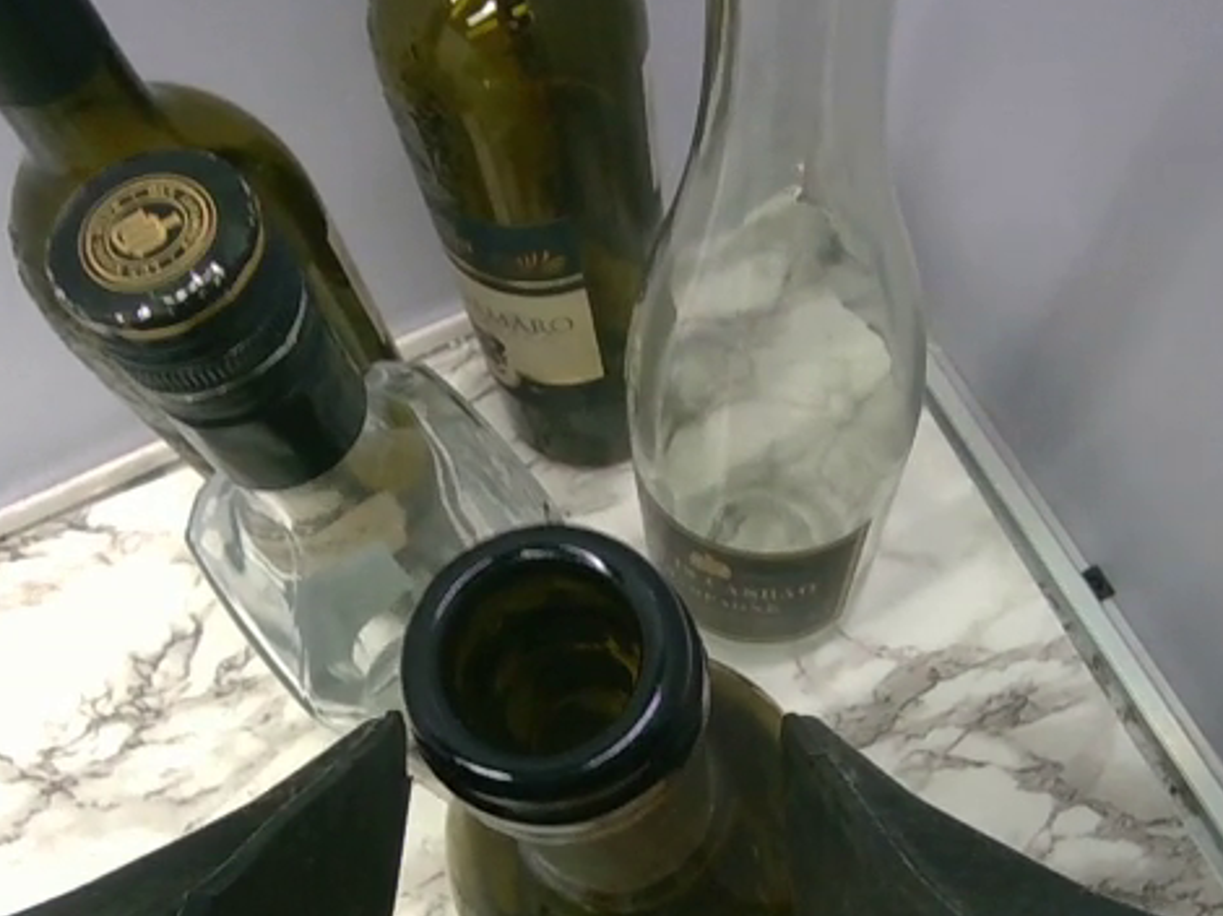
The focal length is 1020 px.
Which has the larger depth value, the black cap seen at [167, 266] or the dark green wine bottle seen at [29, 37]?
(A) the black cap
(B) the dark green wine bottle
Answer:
B
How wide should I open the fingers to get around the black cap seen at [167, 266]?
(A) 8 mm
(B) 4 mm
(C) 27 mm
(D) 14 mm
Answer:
C
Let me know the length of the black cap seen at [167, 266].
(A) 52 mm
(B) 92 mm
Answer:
A
